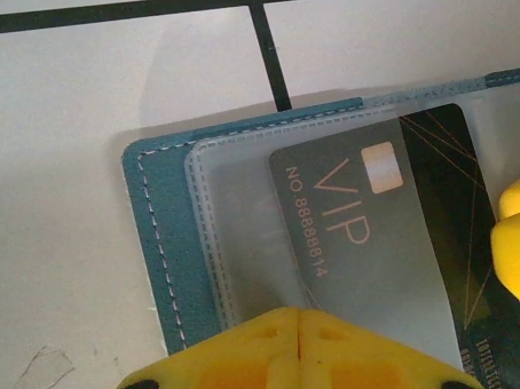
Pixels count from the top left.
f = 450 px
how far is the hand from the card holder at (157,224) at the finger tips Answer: About 36 mm.
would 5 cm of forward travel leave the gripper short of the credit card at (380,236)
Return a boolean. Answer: False
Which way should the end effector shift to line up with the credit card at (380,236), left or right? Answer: Right.
